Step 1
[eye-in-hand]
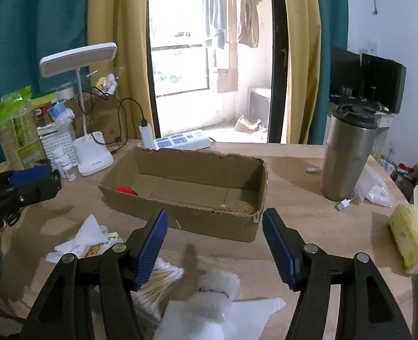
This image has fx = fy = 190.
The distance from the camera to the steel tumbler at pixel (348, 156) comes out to 243 millimeters.
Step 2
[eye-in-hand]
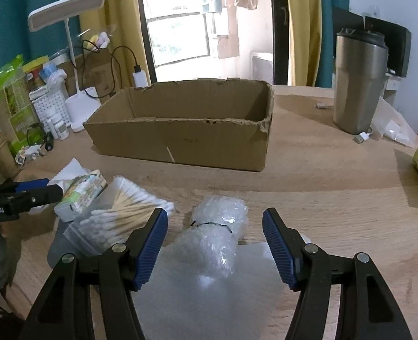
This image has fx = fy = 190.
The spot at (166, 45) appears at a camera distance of 1890 millimeters.
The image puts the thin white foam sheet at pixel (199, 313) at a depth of 106 millimeters.
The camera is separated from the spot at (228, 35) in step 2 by 1926 millimeters.
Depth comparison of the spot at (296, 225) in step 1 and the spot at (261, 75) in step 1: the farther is the spot at (261, 75) in step 1.
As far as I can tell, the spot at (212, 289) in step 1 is 166 millimeters from the camera.
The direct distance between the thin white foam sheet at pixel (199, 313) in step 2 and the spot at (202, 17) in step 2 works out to 2522 millimeters.
